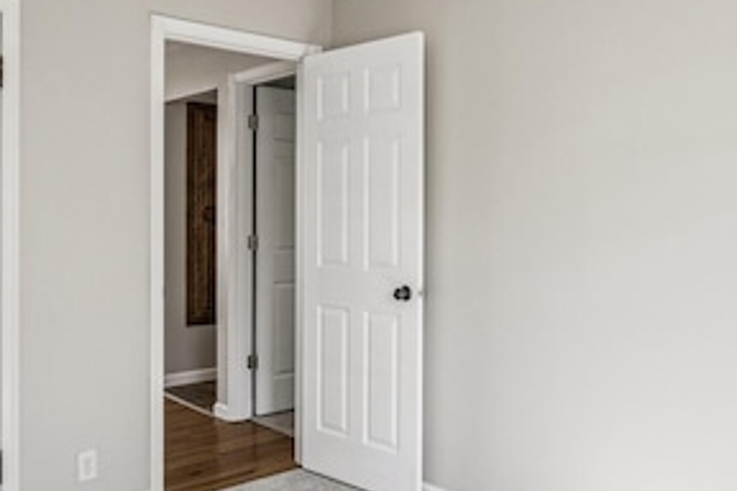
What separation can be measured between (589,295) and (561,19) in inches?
40.9

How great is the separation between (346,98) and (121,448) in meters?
1.83

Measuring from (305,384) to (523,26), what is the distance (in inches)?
79.9

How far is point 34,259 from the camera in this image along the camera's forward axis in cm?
310

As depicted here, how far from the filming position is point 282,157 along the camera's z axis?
5.02 metres

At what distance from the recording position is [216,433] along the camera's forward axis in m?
4.66

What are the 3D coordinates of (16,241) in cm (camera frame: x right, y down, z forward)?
(-134, -2, 304)

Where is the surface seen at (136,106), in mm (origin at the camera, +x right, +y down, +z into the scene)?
(-977, -593, 3351)

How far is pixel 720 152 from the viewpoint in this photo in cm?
244

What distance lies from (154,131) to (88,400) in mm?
1151

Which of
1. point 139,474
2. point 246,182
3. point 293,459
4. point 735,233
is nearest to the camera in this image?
point 735,233

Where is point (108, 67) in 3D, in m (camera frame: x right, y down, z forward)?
(-1.07, -0.74, 3.27)

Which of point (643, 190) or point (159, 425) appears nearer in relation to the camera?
point (643, 190)

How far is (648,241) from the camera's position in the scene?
2.64 m

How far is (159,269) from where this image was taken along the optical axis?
11.4 ft

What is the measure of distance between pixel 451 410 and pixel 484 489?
0.35 m

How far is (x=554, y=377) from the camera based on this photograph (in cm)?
298

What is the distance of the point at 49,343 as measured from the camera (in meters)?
3.16

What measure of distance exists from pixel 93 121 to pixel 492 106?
1.63 m

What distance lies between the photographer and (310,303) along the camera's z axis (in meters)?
3.89

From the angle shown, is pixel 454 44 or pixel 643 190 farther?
pixel 454 44

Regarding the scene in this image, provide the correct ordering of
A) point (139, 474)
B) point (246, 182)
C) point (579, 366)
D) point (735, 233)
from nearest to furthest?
1. point (735, 233)
2. point (579, 366)
3. point (139, 474)
4. point (246, 182)

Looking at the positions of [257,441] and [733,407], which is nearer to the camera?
[733,407]
